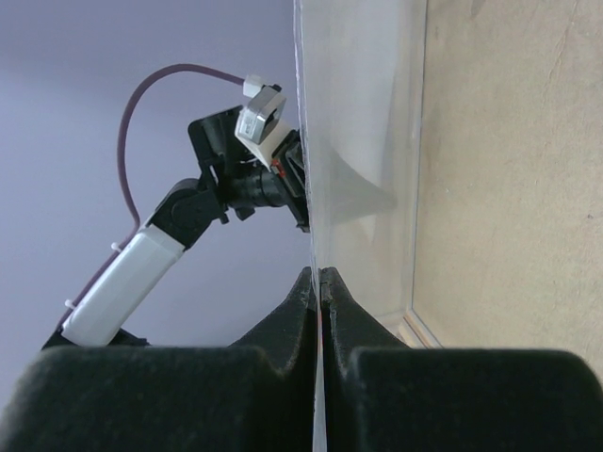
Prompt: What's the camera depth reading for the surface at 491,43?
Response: That's 27.7 centimeters.

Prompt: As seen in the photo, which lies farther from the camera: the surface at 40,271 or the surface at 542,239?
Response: That would be the surface at 40,271.

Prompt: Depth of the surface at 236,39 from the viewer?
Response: About 81.6 centimeters from the camera.

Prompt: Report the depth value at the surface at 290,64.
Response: I'd say 83.7 centimeters.

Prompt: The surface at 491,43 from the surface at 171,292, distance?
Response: My estimate is 75.7 centimeters.

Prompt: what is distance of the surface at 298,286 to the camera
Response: About 11.8 centimeters from the camera.

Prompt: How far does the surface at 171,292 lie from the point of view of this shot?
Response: Around 86.3 centimeters.

